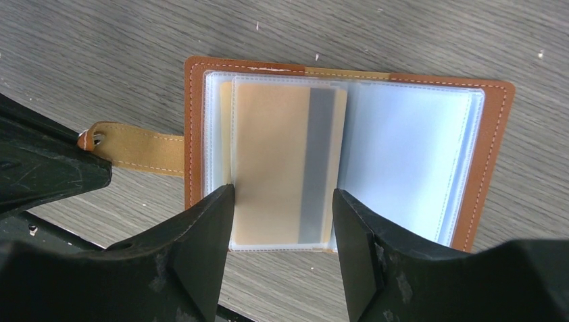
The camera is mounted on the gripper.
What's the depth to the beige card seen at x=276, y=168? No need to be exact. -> approximately 149 millimetres
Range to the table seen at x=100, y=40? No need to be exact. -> approximately 166 millimetres
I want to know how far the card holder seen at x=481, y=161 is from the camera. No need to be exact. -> approximately 150 millimetres
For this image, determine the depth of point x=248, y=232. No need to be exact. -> approximately 159 millimetres
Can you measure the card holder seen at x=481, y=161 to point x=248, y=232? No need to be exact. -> approximately 128 millimetres
